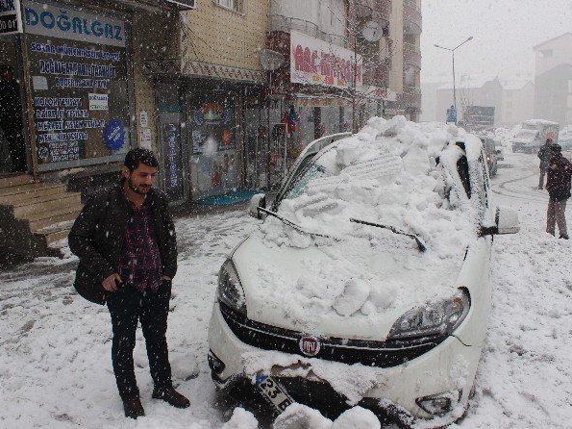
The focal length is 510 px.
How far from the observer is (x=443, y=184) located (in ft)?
14.8

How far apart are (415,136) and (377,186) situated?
0.93 metres

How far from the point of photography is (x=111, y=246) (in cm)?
332

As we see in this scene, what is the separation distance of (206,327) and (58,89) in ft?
23.0

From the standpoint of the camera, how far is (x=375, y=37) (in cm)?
1953

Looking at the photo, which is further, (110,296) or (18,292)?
(18,292)

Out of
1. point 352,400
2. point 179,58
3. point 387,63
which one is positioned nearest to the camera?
point 352,400

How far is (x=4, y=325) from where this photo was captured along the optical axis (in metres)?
5.24

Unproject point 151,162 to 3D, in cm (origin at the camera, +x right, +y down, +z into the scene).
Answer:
(-87, -34, 334)

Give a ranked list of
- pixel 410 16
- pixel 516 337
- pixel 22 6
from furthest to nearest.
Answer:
pixel 410 16 → pixel 22 6 → pixel 516 337

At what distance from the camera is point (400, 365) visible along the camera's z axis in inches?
120

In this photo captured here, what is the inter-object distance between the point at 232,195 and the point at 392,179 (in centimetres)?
1104

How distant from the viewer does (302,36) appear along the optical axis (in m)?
16.0

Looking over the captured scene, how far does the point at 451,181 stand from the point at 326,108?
18939mm

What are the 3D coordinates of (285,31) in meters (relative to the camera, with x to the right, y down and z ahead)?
(-0.03, -5.77, 16.22)

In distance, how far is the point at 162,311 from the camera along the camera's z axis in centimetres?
365

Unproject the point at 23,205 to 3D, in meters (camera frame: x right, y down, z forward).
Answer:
(-4.23, -0.15, 8.29)

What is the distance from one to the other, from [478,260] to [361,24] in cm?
2265

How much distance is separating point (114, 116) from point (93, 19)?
2.03 meters

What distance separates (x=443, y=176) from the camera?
4.58 metres

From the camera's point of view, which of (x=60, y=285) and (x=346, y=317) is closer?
(x=346, y=317)

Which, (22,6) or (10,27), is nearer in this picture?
(10,27)

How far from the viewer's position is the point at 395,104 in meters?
33.7
